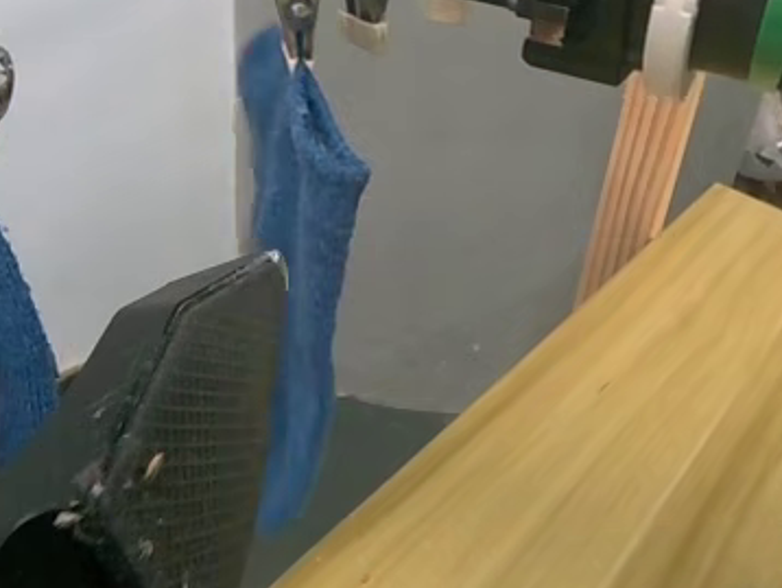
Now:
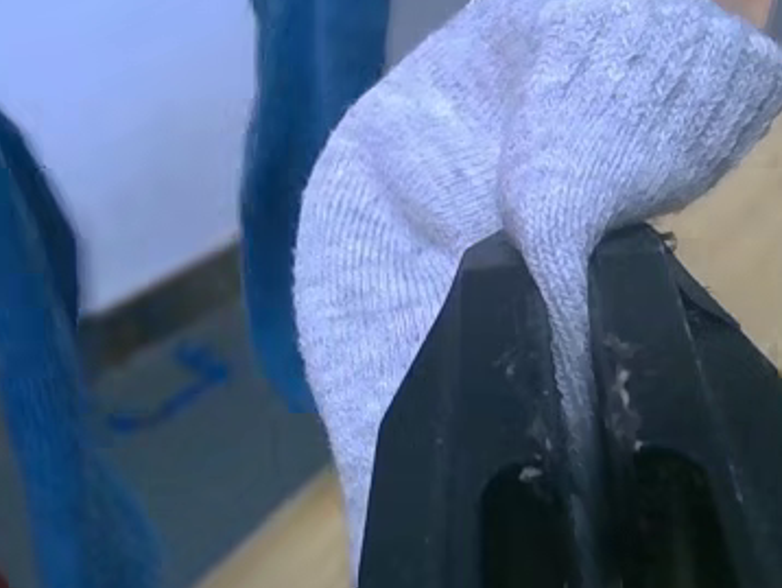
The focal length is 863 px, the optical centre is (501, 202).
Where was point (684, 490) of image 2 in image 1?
on the gripper
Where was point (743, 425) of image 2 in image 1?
on the gripper
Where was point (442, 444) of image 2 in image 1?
on the gripper
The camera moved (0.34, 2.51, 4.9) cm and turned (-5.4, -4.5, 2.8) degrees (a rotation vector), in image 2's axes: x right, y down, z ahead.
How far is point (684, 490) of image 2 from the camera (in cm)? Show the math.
In image 1: it moves with the camera, so can't triangulate
Estimated depth ≈ 6.2 cm
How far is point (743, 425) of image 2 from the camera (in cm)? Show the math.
In image 1: it moves with the camera, so can't triangulate
Estimated depth ≈ 6.6 cm
